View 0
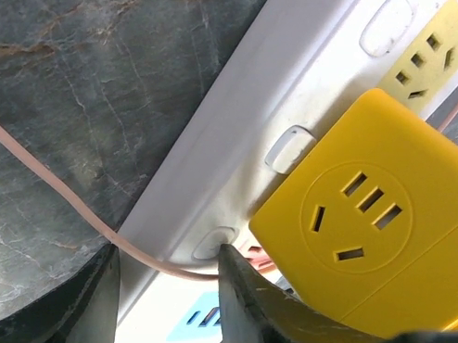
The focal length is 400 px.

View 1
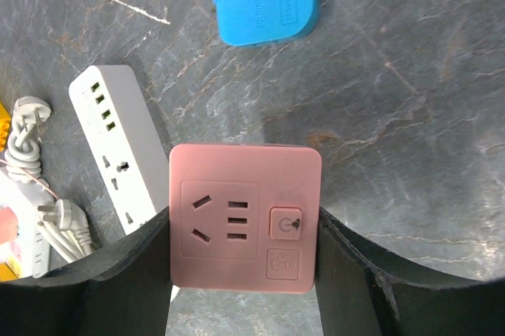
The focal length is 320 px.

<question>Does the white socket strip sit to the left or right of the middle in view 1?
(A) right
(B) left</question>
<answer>B</answer>
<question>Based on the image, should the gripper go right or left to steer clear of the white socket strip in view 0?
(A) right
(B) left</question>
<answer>B</answer>
